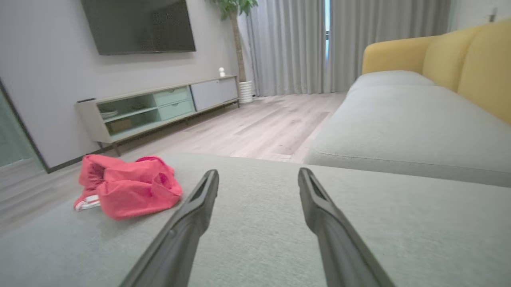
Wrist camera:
How long is the garment from one end to the other?
(A) 0.52 m (B) 0.88 m (C) 0.31 m (D) 0.18 m
-> D
How far away from the viewer does the garment sit?
(A) 0.53 m (B) 0.30 m
-> B
